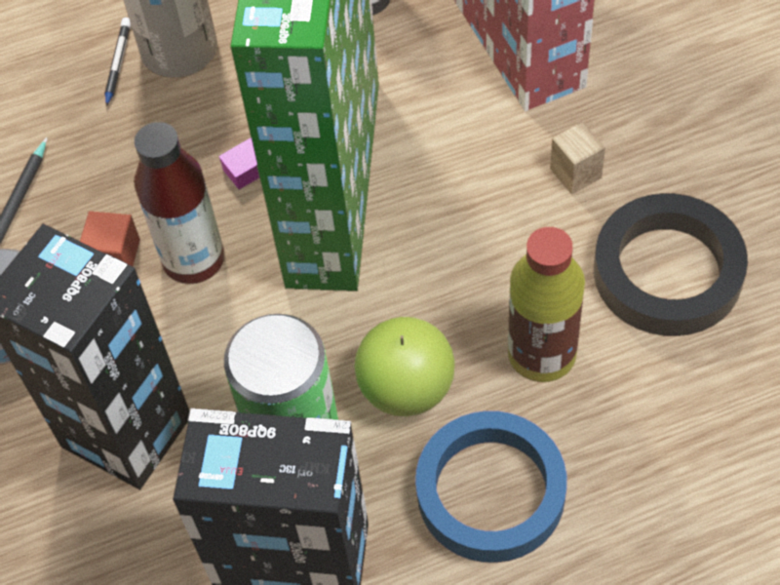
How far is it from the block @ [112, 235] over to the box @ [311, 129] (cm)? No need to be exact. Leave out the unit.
24
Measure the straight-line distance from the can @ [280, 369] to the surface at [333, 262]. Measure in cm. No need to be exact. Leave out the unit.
16
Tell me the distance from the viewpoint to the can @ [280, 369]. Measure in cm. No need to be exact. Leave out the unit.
94
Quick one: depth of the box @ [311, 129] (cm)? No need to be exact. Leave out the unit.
94
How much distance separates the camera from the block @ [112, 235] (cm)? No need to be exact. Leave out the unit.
110
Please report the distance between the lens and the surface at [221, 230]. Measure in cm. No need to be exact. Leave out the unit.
114
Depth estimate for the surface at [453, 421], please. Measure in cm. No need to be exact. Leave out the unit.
102
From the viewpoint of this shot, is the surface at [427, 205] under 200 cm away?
yes
